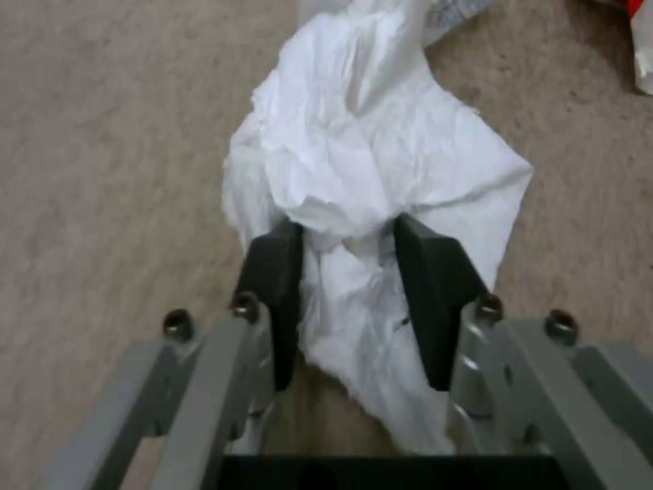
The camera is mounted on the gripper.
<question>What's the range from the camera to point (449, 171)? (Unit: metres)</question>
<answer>0.126 m</answer>
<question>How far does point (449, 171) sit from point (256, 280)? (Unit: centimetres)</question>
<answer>7.9 cm</answer>
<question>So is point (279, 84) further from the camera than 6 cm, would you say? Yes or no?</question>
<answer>Yes</answer>
